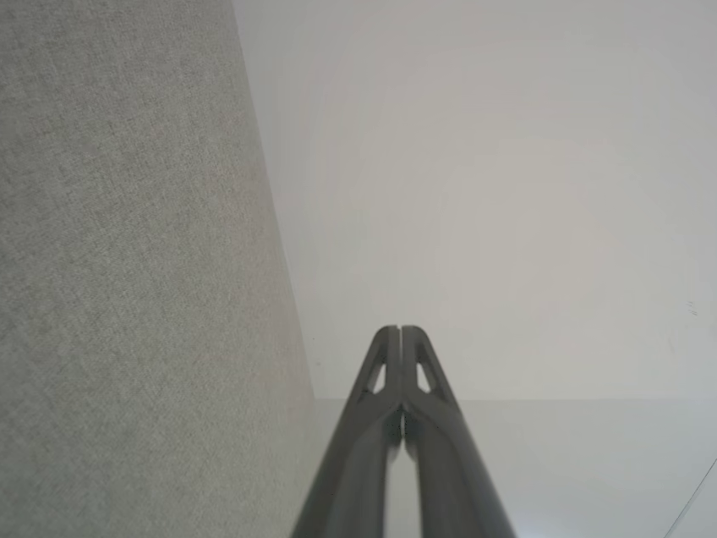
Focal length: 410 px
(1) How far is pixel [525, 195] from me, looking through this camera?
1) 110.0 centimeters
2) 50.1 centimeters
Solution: 2
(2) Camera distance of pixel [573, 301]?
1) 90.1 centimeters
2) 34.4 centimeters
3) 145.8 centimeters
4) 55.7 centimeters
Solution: 4
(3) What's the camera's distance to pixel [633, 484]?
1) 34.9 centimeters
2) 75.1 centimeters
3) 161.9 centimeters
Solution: 2
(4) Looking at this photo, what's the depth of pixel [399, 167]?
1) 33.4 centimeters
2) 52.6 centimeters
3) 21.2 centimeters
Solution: 2
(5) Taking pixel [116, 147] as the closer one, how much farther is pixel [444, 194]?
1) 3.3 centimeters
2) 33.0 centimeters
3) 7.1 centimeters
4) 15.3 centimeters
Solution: 2
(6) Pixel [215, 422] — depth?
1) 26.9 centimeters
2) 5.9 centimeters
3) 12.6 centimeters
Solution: 1
